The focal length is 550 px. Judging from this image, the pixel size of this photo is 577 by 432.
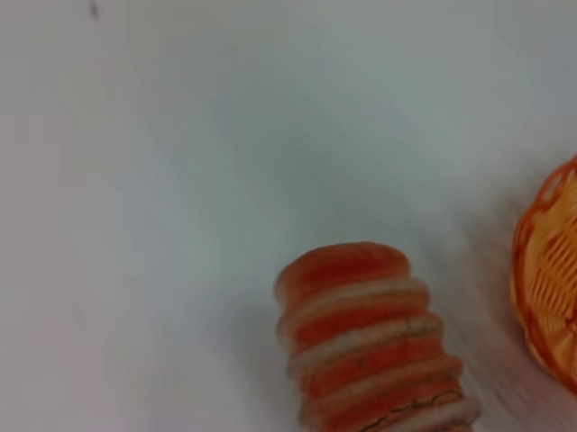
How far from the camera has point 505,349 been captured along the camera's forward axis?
278 millimetres

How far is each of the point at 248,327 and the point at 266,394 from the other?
0.101ft

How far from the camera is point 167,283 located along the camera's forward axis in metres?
0.255

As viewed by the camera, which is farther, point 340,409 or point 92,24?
point 92,24

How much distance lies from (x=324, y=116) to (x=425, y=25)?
0.110 metres

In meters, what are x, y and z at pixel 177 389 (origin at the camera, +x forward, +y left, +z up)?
(0.236, 0.045, -0.073)

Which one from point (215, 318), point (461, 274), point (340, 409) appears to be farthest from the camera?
point (461, 274)

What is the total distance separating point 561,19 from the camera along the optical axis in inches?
15.72

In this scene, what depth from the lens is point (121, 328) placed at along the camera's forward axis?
24.2 cm

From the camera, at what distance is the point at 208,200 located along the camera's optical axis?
0.277 meters

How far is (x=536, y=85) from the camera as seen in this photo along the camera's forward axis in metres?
0.365

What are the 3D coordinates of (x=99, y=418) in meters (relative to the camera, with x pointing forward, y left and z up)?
(0.225, 0.074, -0.081)

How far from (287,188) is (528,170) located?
0.151 meters

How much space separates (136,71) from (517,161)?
227 mm

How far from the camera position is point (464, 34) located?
1.213 feet

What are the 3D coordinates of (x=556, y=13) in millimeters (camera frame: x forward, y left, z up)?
(401, -199, 149)

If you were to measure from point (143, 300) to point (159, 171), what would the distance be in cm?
6.7

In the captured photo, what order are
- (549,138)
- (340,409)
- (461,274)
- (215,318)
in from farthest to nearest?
(549,138) > (461,274) > (215,318) > (340,409)

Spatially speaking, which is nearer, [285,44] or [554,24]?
[285,44]

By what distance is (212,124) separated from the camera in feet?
0.973

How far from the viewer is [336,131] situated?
31.3cm

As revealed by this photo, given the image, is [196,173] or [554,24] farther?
[554,24]

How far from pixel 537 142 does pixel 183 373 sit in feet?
0.833
